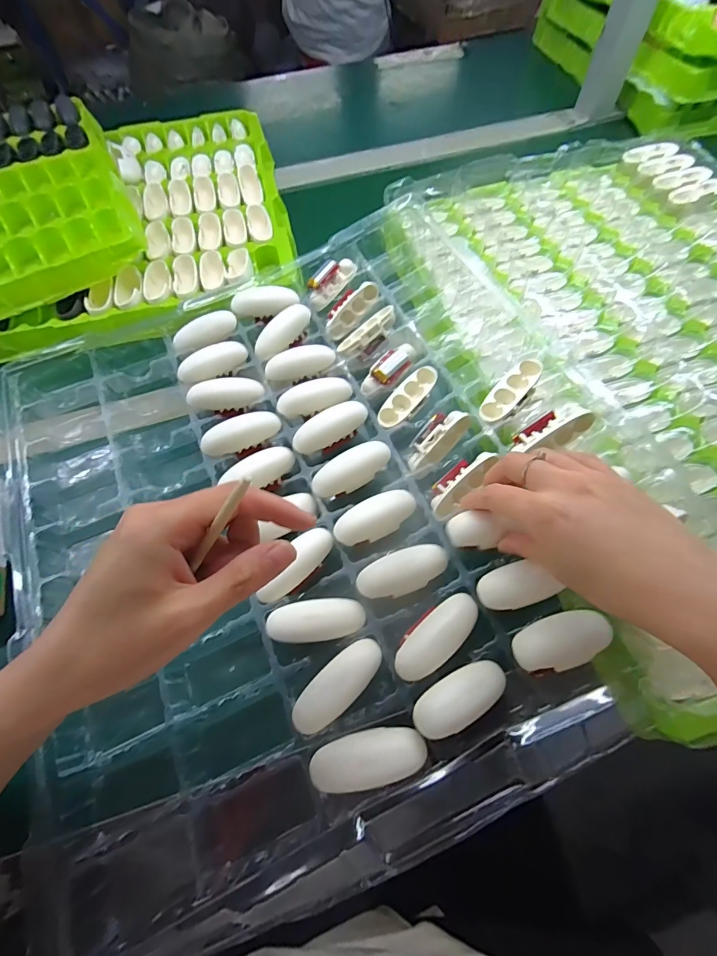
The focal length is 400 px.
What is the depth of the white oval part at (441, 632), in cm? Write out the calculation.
Endpoints: (398, 676), (474, 600)
Actual size ≈ 7.1 cm
Size in pixels = √((474 − 398)² + (676 − 600)²) = 107 px
Distance from the camera = focal length × actual size ÷ size in pixels = 400 × 7.1 ÷ 107 = 26.5 cm
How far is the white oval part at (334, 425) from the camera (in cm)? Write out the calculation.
Endpoints: (292, 447), (366, 408)
Actual size ≈ 7.0 cm
Size in pixels = √((366 − 292)² + (447 − 408)²) = 84 px
Distance from the camera = focal length × actual size ÷ size in pixels = 400 × 7.0 ÷ 84 = 33.3 cm
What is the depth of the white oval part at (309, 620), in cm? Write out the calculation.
Endpoints: (265, 627), (365, 614)
Actual size ≈ 6.9 cm
Size in pixels = √((365 − 265)² + (627 − 614)²) = 101 px
Distance from the camera = focal length × actual size ÷ size in pixels = 400 × 6.9 ÷ 101 = 27.3 cm
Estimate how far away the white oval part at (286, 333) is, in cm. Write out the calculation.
Endpoints: (255, 354), (310, 310)
Actual size ≈ 6.8 cm
Size in pixels = √((310 − 255)² + (354 − 310)²) = 70 px
Distance from the camera = focal length × actual size ÷ size in pixels = 400 × 6.8 ÷ 70 = 38.9 cm
